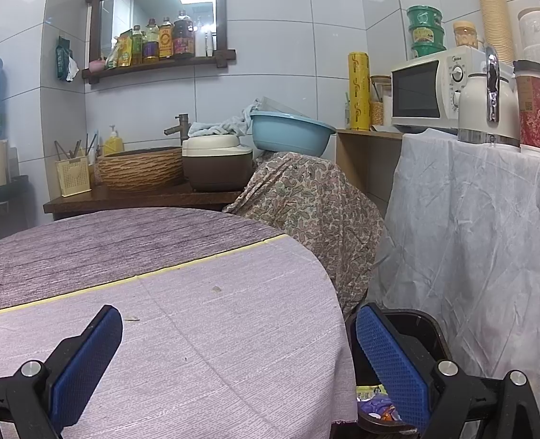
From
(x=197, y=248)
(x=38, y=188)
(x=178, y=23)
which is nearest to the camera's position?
(x=197, y=248)

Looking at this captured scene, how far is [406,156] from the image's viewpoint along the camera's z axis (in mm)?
778

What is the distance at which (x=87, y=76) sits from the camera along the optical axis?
43.78 inches

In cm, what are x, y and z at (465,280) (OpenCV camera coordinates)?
(40.8, 12.1, 49.9)

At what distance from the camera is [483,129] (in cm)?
49.0

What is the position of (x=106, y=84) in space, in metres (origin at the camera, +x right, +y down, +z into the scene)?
(-0.796, -0.682, 1.187)

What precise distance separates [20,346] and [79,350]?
302mm

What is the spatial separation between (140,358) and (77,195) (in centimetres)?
102.7

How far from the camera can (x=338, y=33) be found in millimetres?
1253

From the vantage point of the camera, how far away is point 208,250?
1.687 feet

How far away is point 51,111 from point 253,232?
1.039m

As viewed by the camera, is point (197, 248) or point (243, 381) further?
point (197, 248)

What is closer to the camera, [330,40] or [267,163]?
[267,163]

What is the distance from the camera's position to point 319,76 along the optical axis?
4.325ft

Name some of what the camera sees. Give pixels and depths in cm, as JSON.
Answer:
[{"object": "bin", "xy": [425, 330], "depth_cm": 54.0}]

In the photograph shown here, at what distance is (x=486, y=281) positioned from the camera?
1.425 ft

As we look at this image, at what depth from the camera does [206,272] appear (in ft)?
1.423

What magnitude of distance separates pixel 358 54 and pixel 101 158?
1147mm
